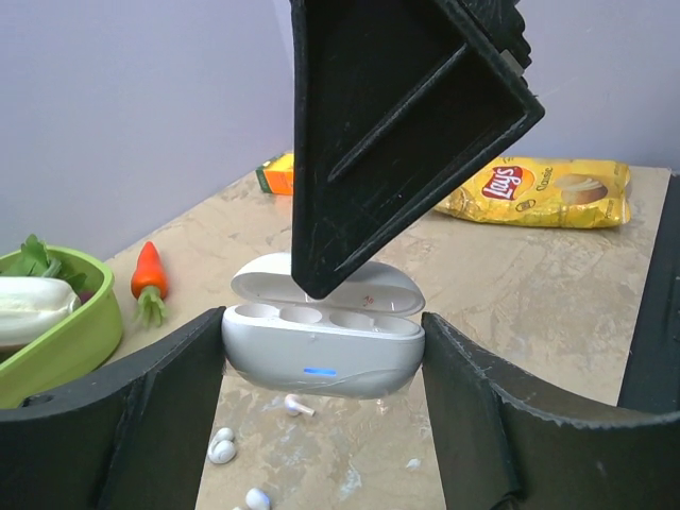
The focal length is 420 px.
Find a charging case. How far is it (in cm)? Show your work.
Position in the image: (347, 344)
Edge pixels: (224, 316), (422, 335)
Span in pixels = √((422 - 224)² + (335 - 316)²) = 199 px
Physical span ≈ 6.3 cm
Depth = focal length × physical span / span in pixels = 420 × 6.3 / 199 = 13.3 cm
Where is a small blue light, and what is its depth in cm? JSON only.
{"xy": [326, 372], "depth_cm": 12.9}
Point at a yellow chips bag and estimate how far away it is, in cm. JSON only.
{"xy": [525, 191], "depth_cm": 53.5}
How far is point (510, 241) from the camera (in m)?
0.49
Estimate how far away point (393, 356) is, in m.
0.13
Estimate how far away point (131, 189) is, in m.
0.68
